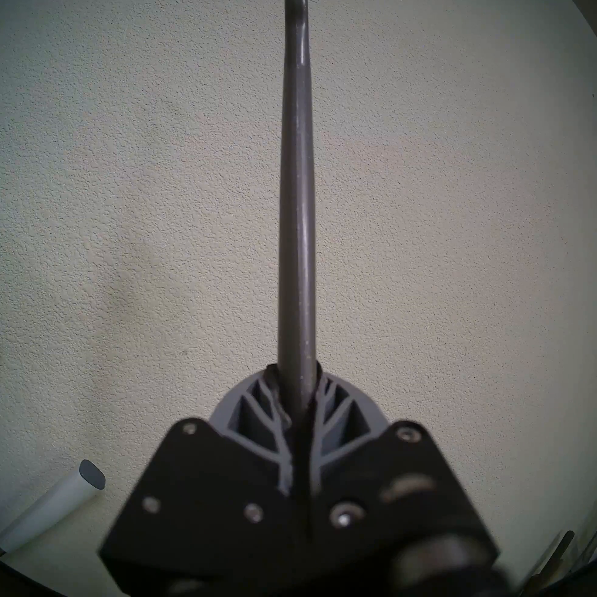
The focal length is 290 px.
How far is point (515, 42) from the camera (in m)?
0.457
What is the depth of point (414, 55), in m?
0.367
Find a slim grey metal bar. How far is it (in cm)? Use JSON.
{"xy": [295, 205], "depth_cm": 10.9}
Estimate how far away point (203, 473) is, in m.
0.062
